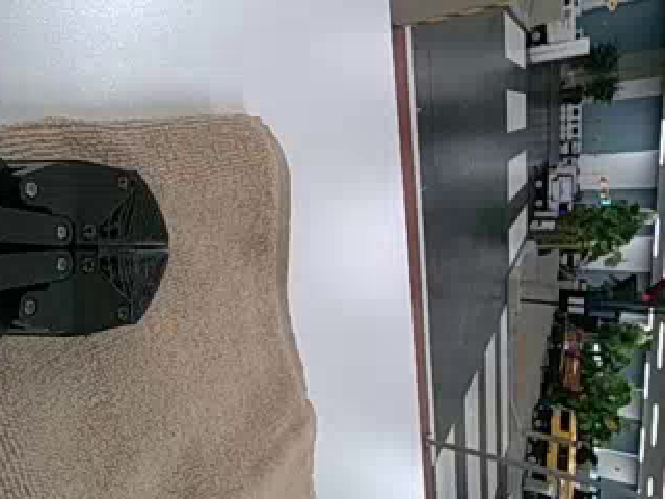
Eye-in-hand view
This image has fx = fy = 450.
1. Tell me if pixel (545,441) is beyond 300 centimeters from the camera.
yes
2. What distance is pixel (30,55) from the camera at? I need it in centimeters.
The depth is 16.8 centimeters.
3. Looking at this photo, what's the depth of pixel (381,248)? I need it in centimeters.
Roughly 43.5 centimeters.
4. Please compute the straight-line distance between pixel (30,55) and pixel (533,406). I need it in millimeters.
Estimated: 10005 millimeters.
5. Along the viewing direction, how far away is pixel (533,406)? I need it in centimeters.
Its depth is about 879.8 centimeters.
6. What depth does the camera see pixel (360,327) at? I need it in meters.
Approximately 0.403 meters.
